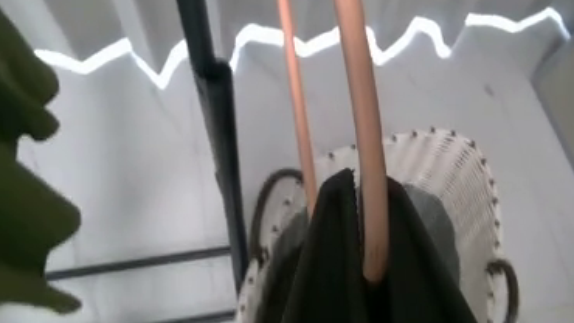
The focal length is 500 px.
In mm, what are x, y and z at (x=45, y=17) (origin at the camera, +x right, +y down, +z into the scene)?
(-529, -314, 1158)

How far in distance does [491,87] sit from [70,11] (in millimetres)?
1086

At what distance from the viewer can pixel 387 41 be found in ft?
4.52

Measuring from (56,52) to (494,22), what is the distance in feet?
3.84

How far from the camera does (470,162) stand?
781mm

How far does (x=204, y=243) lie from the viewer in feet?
3.72

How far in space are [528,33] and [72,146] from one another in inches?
51.67

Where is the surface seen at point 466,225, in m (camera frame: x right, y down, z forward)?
(0.298, 0.106, 0.816)

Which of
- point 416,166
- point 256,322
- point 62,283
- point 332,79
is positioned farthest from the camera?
point 332,79

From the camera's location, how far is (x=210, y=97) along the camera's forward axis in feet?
1.43

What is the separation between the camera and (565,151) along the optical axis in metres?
1.32

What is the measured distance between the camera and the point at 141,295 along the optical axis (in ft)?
3.52

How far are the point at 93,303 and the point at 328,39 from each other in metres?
0.87

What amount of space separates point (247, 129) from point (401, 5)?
49.1cm

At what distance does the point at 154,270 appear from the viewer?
1099 mm

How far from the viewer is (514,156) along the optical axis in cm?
129.7

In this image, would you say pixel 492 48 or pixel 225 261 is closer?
pixel 225 261

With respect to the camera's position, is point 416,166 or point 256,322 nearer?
point 256,322

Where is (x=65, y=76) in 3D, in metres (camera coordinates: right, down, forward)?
(-0.555, -0.211, 1.314)

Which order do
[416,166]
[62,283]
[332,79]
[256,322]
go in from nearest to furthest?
[256,322] < [416,166] < [62,283] < [332,79]

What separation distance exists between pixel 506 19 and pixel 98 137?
1.14m

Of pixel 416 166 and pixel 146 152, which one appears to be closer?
pixel 416 166

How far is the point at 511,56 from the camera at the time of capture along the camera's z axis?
145.4 centimetres
